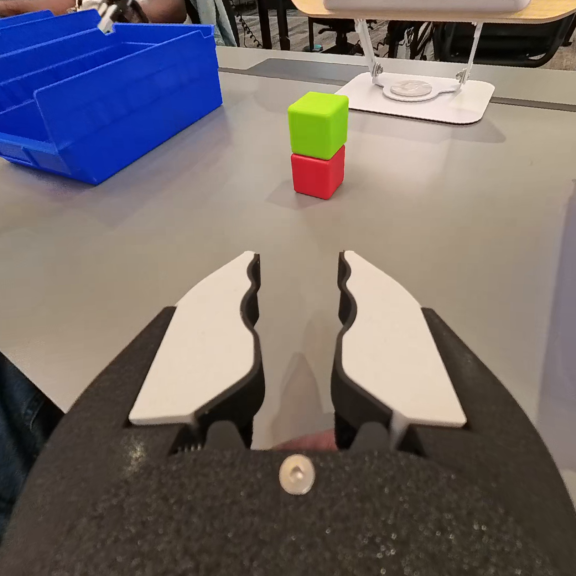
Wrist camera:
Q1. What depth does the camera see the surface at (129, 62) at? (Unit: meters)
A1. ~0.324 meters

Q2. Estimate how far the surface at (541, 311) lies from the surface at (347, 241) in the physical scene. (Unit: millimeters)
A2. ~147 millimeters

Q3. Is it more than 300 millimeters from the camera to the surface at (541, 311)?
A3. no

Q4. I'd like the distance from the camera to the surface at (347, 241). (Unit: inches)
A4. ~9.9 inches

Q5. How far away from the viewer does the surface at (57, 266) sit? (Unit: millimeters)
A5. ~269 millimeters

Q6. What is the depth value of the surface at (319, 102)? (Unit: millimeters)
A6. ~240 millimeters

